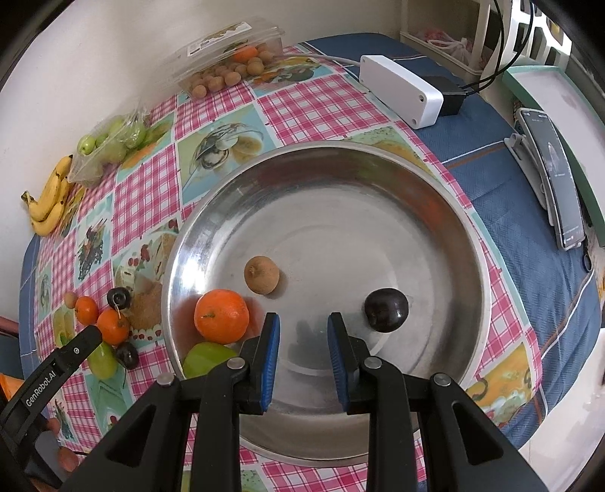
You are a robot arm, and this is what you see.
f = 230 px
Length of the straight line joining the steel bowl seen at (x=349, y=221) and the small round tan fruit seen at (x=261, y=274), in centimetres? 8.1
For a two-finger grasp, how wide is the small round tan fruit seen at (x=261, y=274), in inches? 1.0
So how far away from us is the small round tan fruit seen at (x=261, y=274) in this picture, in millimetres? 160
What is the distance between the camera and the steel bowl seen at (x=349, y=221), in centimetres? 18.2
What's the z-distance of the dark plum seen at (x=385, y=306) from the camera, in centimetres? 13.7
